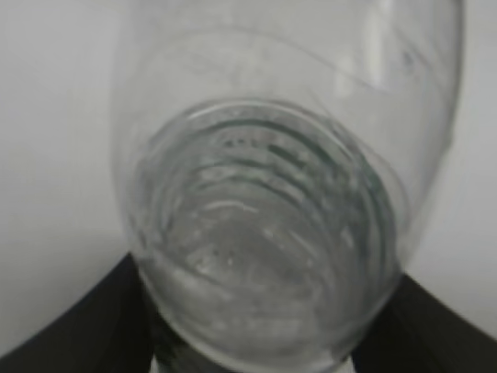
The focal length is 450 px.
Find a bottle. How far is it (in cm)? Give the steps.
Pixel: (280, 171)
Opposite edges: (112, 152), (446, 152)
Apparent size = 446 − 112 = 334 px
True size ≈ 16.0 cm
Depth = focal length × true size ÷ apparent size = 450 × 16.0 ÷ 334 = 21.6 cm
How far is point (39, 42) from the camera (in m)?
0.253
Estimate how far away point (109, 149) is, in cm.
20.6
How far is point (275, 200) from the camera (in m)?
0.181
